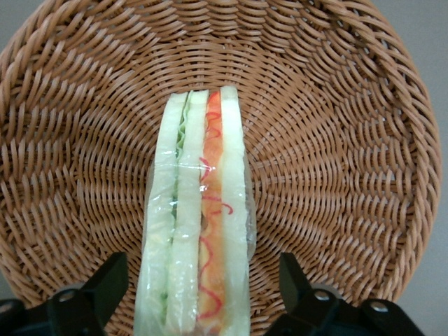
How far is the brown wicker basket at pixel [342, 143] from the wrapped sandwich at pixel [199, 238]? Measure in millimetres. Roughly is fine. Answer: Best guess: 145 millimeters.
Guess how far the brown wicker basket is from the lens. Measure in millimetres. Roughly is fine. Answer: Its depth is about 212 millimeters.
